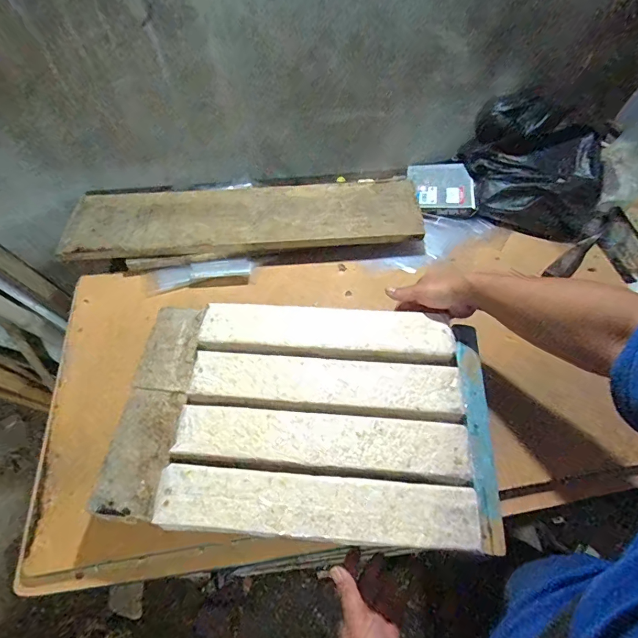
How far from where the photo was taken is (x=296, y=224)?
2.598 feet

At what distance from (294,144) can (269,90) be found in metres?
0.120

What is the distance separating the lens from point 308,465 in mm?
494

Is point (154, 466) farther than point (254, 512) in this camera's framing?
Yes

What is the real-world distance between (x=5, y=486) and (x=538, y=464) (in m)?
1.921

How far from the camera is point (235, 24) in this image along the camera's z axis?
0.641 meters

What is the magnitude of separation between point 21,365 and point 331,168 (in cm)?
111.3

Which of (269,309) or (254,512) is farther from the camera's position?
(269,309)

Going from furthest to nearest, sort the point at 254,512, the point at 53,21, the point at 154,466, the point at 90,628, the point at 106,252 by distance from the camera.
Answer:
the point at 90,628 → the point at 106,252 → the point at 53,21 → the point at 154,466 → the point at 254,512

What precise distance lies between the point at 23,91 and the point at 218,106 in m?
0.324

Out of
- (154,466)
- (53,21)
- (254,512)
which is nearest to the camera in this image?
(254,512)

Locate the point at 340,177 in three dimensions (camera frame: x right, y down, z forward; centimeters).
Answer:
(4.8, -31.8, 91.5)

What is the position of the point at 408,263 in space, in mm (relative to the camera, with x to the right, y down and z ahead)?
(180, -111, 821)

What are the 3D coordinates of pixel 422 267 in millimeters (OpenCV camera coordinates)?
(208, -104, 818)

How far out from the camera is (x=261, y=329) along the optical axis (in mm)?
614

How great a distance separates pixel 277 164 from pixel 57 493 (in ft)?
2.299

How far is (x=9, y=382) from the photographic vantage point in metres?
1.241

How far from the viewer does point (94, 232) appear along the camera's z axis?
0.793 meters

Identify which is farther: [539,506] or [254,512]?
[539,506]

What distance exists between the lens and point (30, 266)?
1.024 metres

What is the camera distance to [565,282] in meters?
0.482

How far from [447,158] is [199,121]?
21.21 inches

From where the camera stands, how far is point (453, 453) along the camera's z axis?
502mm
